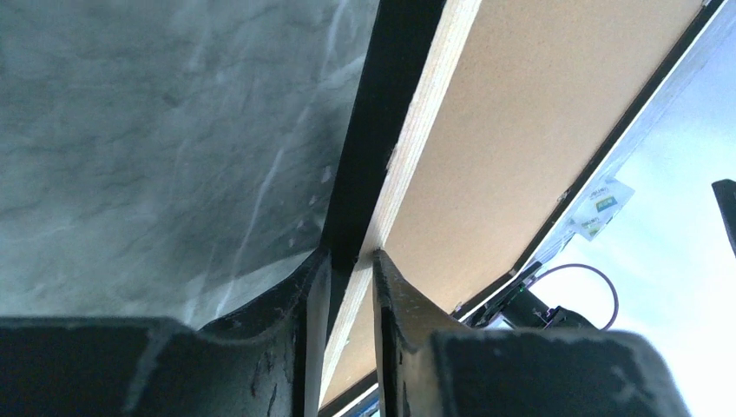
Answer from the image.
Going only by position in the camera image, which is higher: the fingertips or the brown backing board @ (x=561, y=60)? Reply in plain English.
The brown backing board @ (x=561, y=60) is higher in the camera image.
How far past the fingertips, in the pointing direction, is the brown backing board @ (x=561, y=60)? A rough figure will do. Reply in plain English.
To be level with the brown backing board @ (x=561, y=60), the gripper must still advance 4 inches.
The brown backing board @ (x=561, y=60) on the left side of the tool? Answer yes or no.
No
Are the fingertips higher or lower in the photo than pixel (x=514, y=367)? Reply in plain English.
In the photo, the fingertips appear higher than pixel (x=514, y=367).
